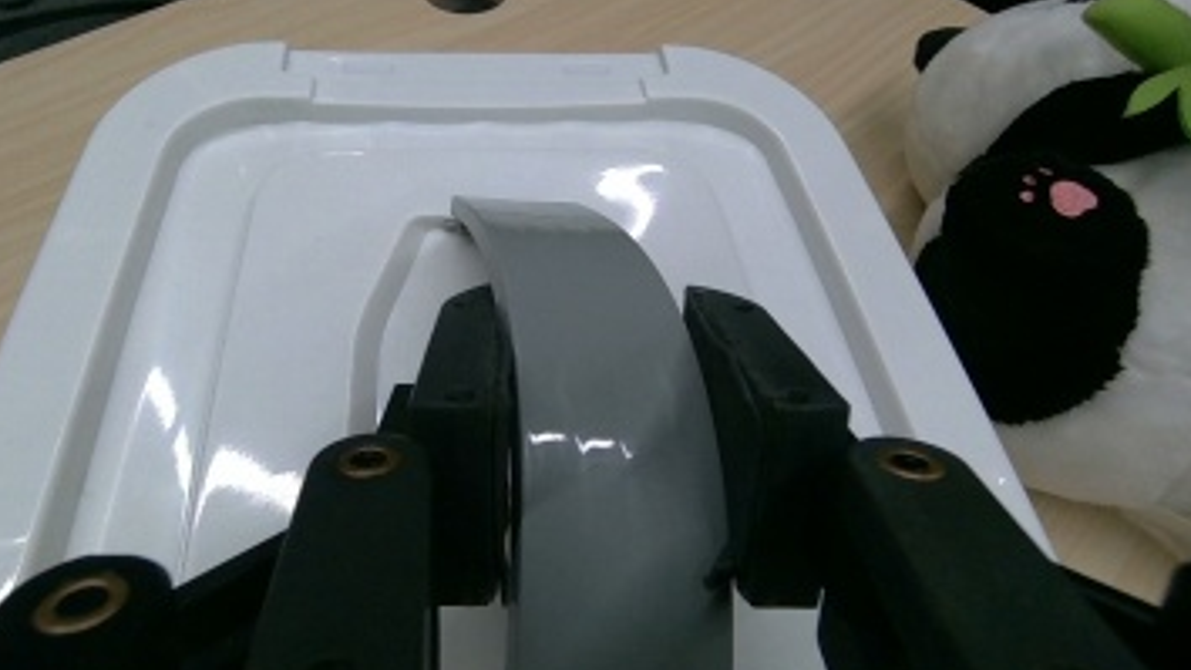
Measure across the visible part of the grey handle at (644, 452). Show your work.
Real size ≈ 2.3 cm
Edge pixels: (511, 466), (716, 445)
Size in pixels = sqrt((716 - 511)^2 + (466 - 445)^2) = 206 px
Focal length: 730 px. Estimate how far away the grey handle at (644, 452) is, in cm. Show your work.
Distance from the camera = focal length * real size / size in pixels = 730 * 2.3 / 206 = 8.2 cm
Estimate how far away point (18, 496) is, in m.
0.097
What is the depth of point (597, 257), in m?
0.095
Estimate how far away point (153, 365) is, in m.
0.124
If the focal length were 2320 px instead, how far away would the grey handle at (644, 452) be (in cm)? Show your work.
Distance from the camera = focal length * real size / size in pixels = 2320 * 2.3 / 206 = 25.9 cm
